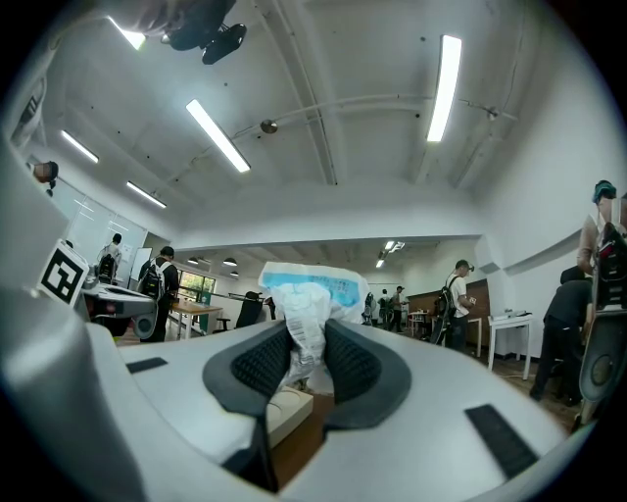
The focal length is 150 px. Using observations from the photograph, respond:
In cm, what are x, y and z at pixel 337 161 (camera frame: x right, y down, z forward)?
(45.9, -154.8, 238.5)

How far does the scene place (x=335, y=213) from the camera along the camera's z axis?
2.689m

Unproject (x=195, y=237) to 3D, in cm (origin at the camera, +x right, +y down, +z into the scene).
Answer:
(-353.7, -31.6, 380.4)

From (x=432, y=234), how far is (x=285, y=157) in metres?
2.968

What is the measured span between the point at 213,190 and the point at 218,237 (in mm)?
1438

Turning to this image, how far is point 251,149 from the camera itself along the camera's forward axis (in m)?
2.389

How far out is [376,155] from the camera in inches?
87.81

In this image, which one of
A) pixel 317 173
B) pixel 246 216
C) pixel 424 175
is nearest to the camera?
pixel 424 175

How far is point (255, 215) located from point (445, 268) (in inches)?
206.03

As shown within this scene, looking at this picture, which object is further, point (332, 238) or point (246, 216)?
point (246, 216)

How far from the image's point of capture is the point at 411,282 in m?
4.618

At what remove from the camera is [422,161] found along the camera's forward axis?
186.1 cm

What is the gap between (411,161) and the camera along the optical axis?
7.105ft

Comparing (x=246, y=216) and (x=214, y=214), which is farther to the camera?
(x=214, y=214)

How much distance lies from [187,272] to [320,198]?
6664 millimetres

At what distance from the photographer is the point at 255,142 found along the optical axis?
2240mm

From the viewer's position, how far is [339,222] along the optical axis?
2.602 m
